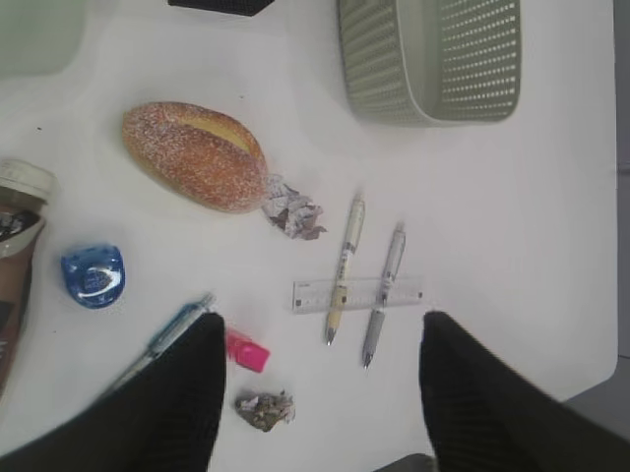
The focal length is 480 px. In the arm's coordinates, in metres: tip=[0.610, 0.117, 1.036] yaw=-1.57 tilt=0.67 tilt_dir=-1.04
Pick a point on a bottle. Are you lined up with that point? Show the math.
Bottle: at (27, 184)
Going straight down, the gripper lands at: (107, 249)
Gap right in the image ≈ -0.047 m
Gap up in the image ≈ 0.043 m
Image right, in the arm's axes = (cos(yaw), sin(yaw)) = (cos(-1.57), sin(-1.57)) = (0.001, -1.000)
Image up, in the arm's axes = (-sin(yaw), cos(yaw)) = (1.000, 0.001)
Move = gap right · image right + gap up · image up = -0.047 · (0.001, -1.000) + 0.043 · (1.000, 0.001) = (0.043, 0.047) m
New position = tip + move = (0.610, 0.117) + (0.043, 0.047) = (0.653, 0.164) m
Distance to move = √(0.043² + 0.047²) = 0.064 m
Lined up (within 0.02 m)? 0.064 ≥ 0.02, so no
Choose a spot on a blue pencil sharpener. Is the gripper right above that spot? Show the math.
Blue pencil sharpener: at (93, 269)
Going straight down, the gripper lands at: (107, 249)
Gap right in the image ≈ -0.010 m
Gap up in the image ≈ -0.012 m
Image right, in the arm's axes = (cos(yaw), sin(yaw)) = (cos(-1.57), sin(-1.57)) = (0.001, -1.000)
Image up, in the arm's axes = (-sin(yaw), cos(yaw)) = (1.000, 0.001)
Move = gap right · image right + gap up · image up = -0.010 · (0.001, -1.000) + (-0.012) · (1.000, 0.001) = (-0.012, 0.010) m
New position = tip + move = (0.610, 0.117) + (-0.012, 0.010) = (0.598, 0.127) m
Distance to move = √((-0.012)² + 0.010²) = 0.016 m
Lined up (within 0.02 m)? 0.016 < 0.02, so yes
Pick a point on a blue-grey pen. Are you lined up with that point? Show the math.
Blue-grey pen: at (397, 248)
Going straight down, the gripper lands at: (107, 249)
Gap right in the image ≈ 0.271 m
Gap up in the image ≈ -0.015 m
Image right, in the arm's axes = (cos(yaw), sin(yaw)) = (cos(-1.57), sin(-1.57)) = (0.001, -1.000)
Image up, in the arm's axes = (-sin(yaw), cos(yaw)) = (1.000, 0.001)
Move = gap right · image right + gap up · image up = 0.271 · (0.001, -1.000) + (-0.015) · (1.000, 0.001) = (-0.015, -0.271) m
New position = tip + move = (0.610, 0.117) + (-0.015, -0.271) = (0.595, -0.154) m
Distance to move = √((-0.015)² + (-0.271)²) = 0.271 m
Lined up (within 0.02 m)? 0.271 ≥ 0.02, so no
